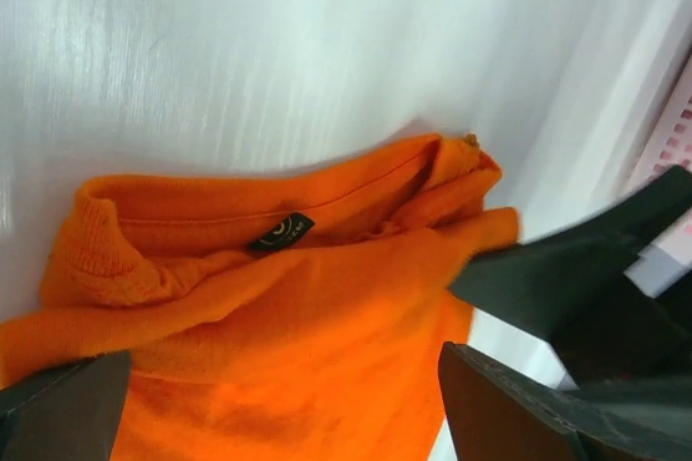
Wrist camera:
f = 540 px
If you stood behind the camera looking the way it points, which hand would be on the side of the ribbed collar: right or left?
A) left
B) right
A)
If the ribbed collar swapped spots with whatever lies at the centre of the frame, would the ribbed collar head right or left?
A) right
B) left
A)
